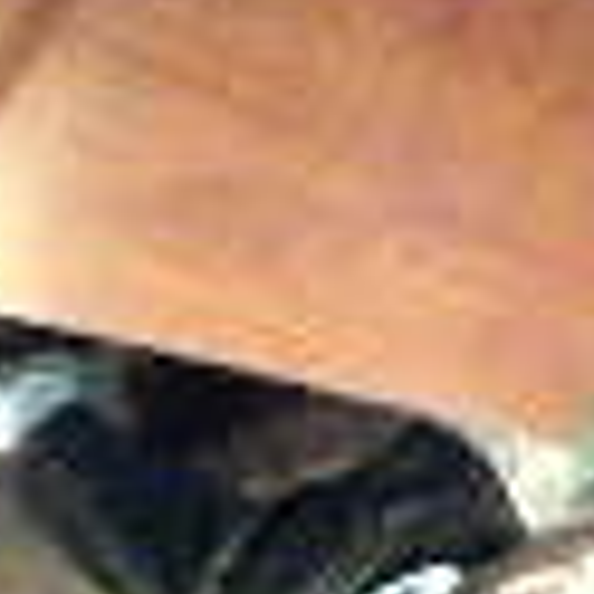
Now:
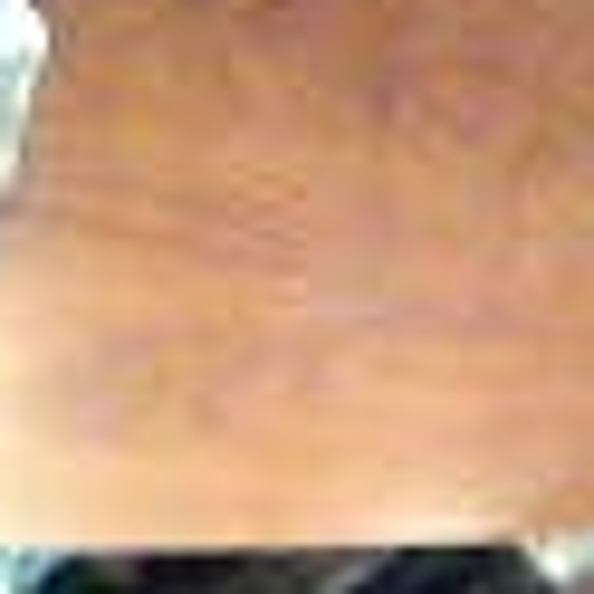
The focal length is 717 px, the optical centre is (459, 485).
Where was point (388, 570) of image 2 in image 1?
[368, 466]
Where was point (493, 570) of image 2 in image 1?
[467, 482]
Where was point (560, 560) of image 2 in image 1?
[534, 503]
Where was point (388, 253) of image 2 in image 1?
[428, 161]
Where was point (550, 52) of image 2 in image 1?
out of view
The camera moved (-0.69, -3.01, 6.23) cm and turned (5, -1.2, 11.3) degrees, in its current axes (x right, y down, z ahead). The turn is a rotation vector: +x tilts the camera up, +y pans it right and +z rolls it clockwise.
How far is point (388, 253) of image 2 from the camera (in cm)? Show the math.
Match in image 1: (428, 161)
Lens distortion: too large to triangulate
Depth ≈ 30.2 cm
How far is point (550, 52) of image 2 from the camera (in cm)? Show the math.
Match in image 1: out of view, so can't triangulate
Depth ≈ 32.2 cm
